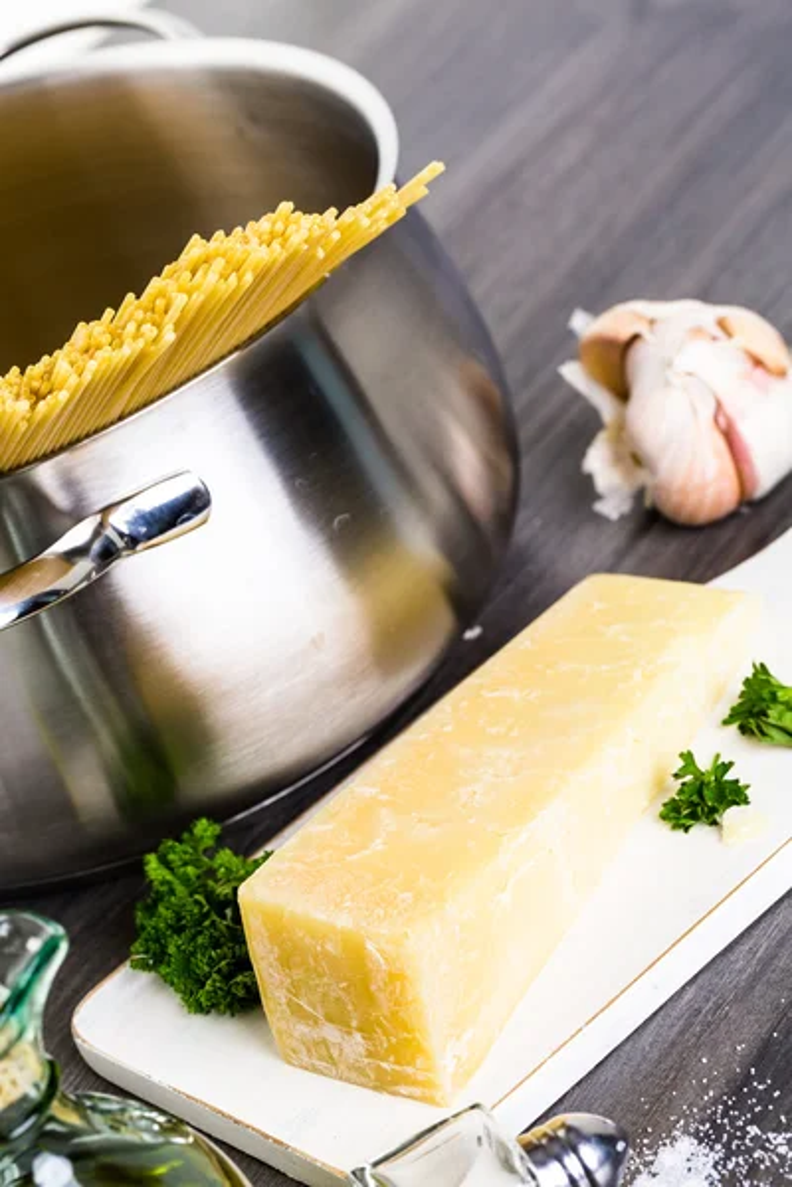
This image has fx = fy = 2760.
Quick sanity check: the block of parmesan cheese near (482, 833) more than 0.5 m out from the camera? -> Yes.
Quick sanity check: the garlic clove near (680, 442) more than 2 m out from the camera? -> No.
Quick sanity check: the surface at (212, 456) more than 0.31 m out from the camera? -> Yes.
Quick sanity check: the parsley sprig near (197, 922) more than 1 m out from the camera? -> No.
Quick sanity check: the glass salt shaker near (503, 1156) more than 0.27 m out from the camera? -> Yes.
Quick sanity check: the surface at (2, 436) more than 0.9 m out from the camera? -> No.
